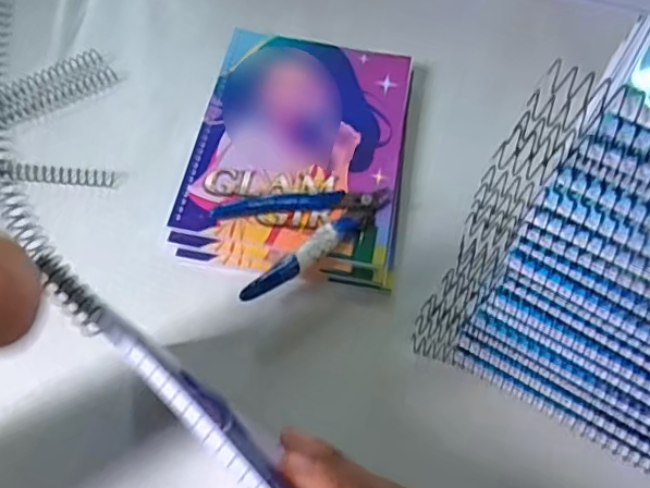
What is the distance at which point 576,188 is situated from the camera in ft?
0.886

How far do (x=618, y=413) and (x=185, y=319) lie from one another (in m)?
0.257

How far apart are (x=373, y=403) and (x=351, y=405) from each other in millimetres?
14

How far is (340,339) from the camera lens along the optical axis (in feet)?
1.293

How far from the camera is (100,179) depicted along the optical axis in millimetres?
434

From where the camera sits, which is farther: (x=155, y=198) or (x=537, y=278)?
(x=155, y=198)

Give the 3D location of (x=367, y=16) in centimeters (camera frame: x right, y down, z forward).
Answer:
(3.9, -21.3, 57.9)

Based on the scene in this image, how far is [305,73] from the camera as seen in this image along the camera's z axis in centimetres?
48.7

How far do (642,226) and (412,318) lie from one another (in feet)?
0.530

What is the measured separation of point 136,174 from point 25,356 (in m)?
0.148

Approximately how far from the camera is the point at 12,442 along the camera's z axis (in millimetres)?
348

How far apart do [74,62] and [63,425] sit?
0.947ft

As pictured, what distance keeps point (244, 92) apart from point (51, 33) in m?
0.192

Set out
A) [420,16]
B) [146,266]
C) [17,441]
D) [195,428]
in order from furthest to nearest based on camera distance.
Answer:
[420,16] > [146,266] > [17,441] > [195,428]

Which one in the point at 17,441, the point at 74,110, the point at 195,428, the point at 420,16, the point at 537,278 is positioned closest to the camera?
the point at 195,428

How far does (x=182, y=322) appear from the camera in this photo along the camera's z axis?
1.270 feet

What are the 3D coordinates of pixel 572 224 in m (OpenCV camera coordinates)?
(0.110, -0.008, 0.282)

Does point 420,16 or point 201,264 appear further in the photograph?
point 420,16

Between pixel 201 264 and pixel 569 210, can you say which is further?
pixel 201 264

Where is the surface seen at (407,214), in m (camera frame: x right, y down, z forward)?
(0.059, -0.022, 0.446)

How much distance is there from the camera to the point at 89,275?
39.1 centimetres

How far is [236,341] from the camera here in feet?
1.266

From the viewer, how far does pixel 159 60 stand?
0.500 m
